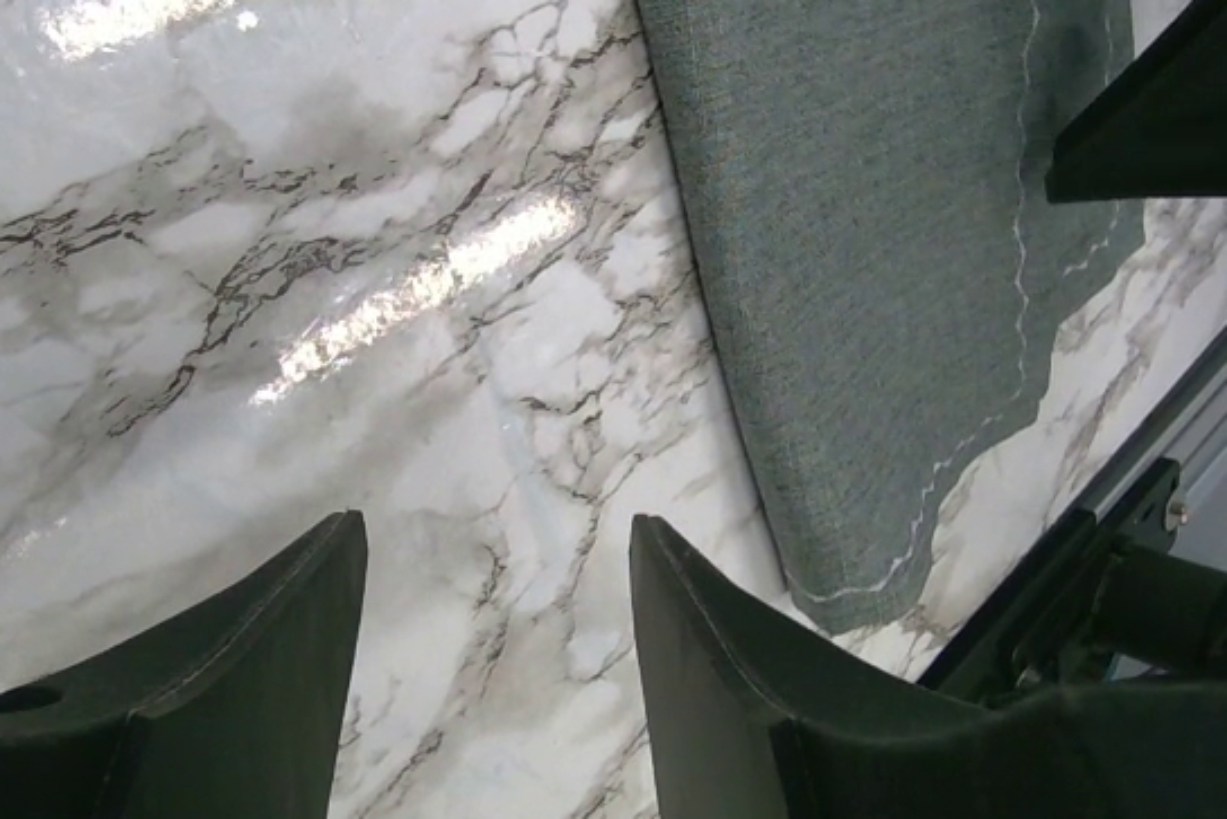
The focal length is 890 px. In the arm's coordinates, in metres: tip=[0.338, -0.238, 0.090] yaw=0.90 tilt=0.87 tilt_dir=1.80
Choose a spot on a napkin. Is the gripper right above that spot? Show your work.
Napkin: at (867, 210)
Where the gripper would land: (322, 448)
Offset right in the picture ≈ 0.193 m
Offset up in the picture ≈ 0.053 m
Picture right, in the arm's axes = (cos(yaw), sin(yaw)) = (cos(0.90), sin(0.90)) = (0.622, 0.783)
Picture up, in the arm's axes = (-sin(yaw), cos(yaw)) = (-0.783, 0.622)
Move = offset right × picture right + offset up × picture up = 0.193 × (0.622, 0.783) + 0.053 × (-0.783, 0.622) = (0.079, 0.184) m
New position = tip + move = (0.338, -0.238) + (0.079, 0.184) = (0.417, -0.054) m
Distance to move = √(0.079² + 0.184²) = 0.200 m
Lined up (within 0.02 m)? 0.200 ≥ 0.02, so no
